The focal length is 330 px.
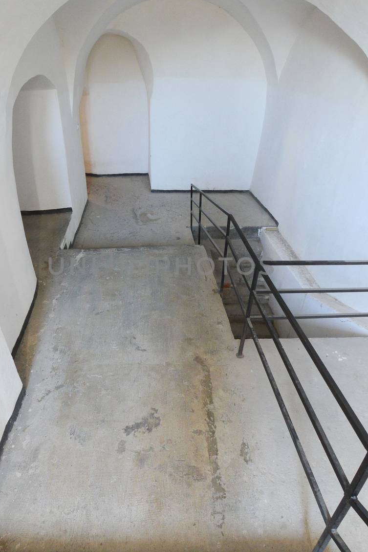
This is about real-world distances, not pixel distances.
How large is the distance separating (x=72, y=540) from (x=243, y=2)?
571 cm

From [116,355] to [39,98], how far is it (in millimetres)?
3205

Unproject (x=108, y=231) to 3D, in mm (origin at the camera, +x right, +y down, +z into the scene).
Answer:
(-1207, -724, 5107)

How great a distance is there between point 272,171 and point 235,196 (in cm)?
117

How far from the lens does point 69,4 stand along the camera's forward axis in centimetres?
340

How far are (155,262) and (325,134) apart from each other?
2484mm

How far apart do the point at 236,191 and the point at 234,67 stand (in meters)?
2.23

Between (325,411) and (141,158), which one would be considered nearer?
(325,411)

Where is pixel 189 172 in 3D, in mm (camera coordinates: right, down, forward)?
(89, -2086, 6511)

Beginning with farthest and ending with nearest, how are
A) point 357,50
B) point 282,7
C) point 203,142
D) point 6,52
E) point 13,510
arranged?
1. point 203,142
2. point 282,7
3. point 357,50
4. point 6,52
5. point 13,510

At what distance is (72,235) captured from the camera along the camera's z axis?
15.1ft

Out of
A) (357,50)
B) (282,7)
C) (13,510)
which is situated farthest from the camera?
(282,7)

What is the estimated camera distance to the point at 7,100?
2.32 meters

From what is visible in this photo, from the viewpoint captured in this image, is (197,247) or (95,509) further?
(197,247)

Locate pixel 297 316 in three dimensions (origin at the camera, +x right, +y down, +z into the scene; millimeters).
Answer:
(668, 233, 2028)

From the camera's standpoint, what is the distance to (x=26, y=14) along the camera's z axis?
1.93 metres

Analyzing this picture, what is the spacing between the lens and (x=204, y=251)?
3794mm

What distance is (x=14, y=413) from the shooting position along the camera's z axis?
200 centimetres

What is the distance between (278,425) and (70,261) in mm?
2503

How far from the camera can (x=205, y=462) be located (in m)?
1.87

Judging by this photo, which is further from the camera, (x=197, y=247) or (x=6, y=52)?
(x=197, y=247)

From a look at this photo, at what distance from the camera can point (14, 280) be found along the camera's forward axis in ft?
8.04

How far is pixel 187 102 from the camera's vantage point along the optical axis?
577cm
